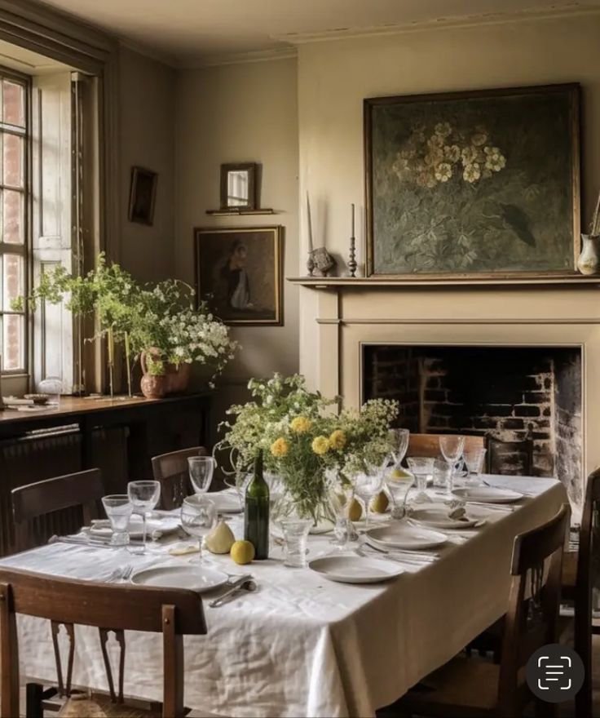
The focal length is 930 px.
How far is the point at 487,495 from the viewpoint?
3098 mm

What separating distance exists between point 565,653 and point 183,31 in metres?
3.91

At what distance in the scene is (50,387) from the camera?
467 cm

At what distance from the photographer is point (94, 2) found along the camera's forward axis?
4.54m

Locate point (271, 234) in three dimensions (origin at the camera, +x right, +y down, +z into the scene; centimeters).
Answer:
(-17, -73, 549)

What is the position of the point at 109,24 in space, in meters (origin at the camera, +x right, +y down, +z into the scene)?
(-1.00, -1.76, 4.91)

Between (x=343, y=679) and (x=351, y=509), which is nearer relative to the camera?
(x=343, y=679)

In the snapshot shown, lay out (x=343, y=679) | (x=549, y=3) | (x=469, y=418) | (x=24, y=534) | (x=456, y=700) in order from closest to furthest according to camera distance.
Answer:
(x=343, y=679) → (x=456, y=700) → (x=24, y=534) → (x=549, y=3) → (x=469, y=418)

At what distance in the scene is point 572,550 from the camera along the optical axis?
15.2 feet

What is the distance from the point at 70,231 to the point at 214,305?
3.42 feet

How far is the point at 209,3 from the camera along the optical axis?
15.1 feet

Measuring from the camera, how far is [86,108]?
16.4ft

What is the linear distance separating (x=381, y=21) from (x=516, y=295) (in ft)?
5.23

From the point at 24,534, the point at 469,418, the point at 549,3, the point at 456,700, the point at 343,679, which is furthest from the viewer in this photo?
the point at 469,418

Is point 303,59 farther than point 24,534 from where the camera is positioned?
Yes

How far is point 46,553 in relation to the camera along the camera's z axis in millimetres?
2371

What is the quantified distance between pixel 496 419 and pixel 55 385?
2510 mm

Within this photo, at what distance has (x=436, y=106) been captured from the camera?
4.87m

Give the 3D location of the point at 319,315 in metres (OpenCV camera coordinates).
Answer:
(0.11, -0.24, 5.14)

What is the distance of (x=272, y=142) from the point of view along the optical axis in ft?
18.0

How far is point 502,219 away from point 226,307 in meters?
1.74

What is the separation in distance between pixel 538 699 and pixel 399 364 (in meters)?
3.24

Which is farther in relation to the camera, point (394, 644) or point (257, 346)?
point (257, 346)
